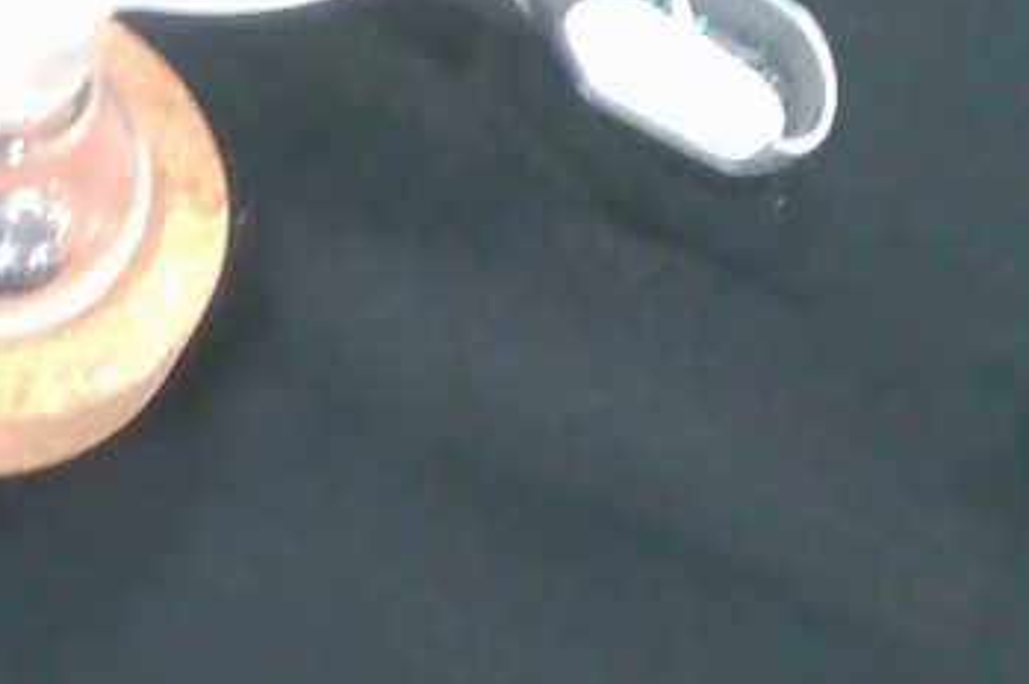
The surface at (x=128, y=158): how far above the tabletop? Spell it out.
Four centimetres.
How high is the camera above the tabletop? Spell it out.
Thirty centimetres.
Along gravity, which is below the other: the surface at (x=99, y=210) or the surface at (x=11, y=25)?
The surface at (x=99, y=210).
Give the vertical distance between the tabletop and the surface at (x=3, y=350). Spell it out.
Three centimetres.
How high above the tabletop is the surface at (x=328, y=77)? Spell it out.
Zero centimetres.
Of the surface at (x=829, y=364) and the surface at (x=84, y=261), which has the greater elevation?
The surface at (x=84, y=261).
